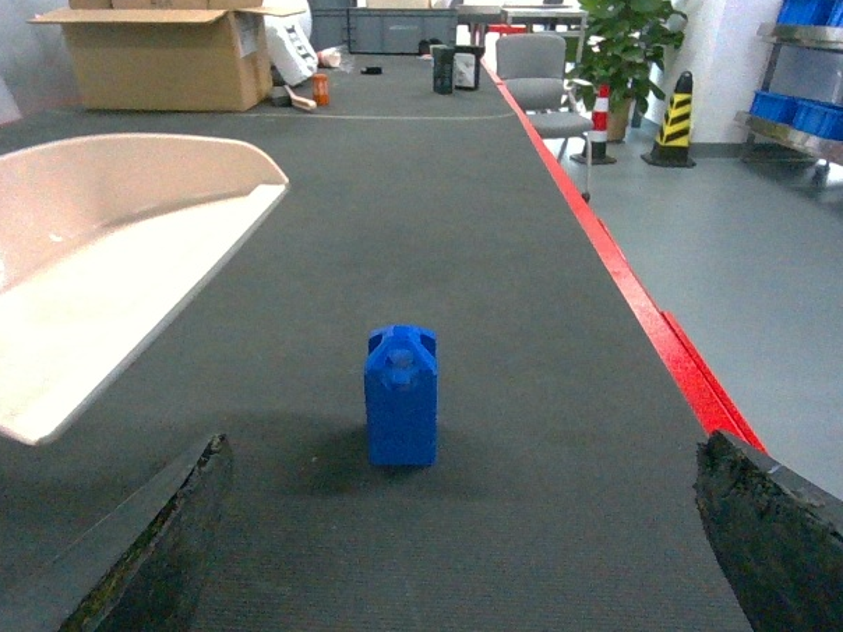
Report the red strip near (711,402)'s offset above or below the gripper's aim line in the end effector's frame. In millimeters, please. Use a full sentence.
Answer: The TCP, moving up or down in the end effector's frame to center on the red strip near (711,402), needs to go 210 mm down.
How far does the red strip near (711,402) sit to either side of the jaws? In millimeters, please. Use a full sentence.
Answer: The left/right displacement of the red strip near (711,402) relative to the tool tip is 225 mm to the right.
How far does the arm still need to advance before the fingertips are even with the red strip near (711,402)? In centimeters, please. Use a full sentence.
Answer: The axial distance from the jaws to the red strip near (711,402) is 26.6 cm.
